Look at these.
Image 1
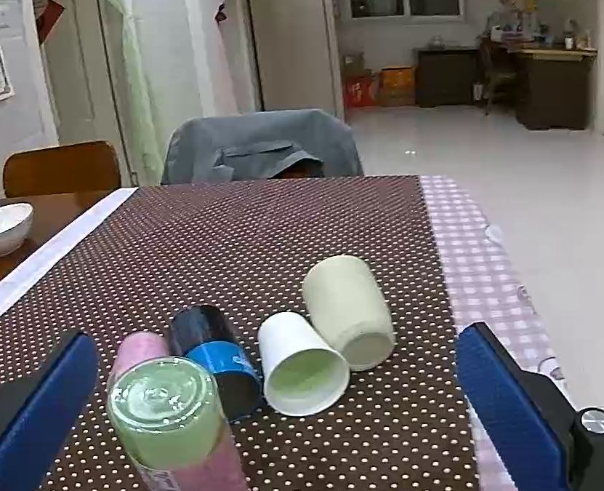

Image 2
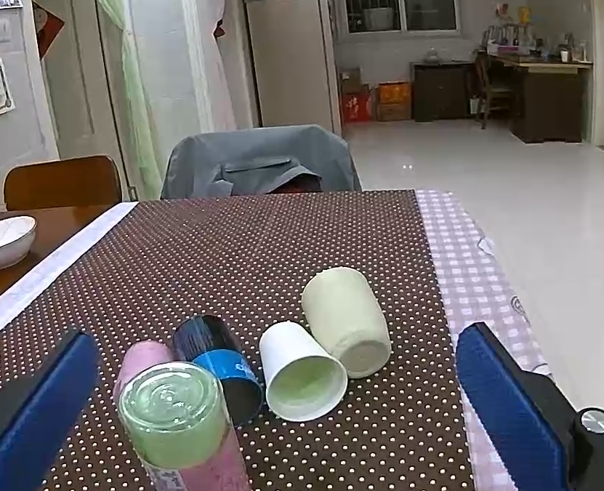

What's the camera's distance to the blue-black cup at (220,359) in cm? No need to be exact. Approx. 39 centimetres.
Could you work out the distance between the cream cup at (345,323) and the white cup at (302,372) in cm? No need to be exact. Approx. 6 centimetres.
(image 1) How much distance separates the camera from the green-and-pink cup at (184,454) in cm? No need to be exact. Approx. 23 centimetres.
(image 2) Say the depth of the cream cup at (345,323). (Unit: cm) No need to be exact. Approx. 42 centimetres.
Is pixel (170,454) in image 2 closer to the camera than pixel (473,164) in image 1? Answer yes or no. Yes.
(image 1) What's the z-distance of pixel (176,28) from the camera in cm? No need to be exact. Approx. 224 centimetres.
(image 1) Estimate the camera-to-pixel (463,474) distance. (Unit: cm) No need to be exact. Approx. 30 centimetres.
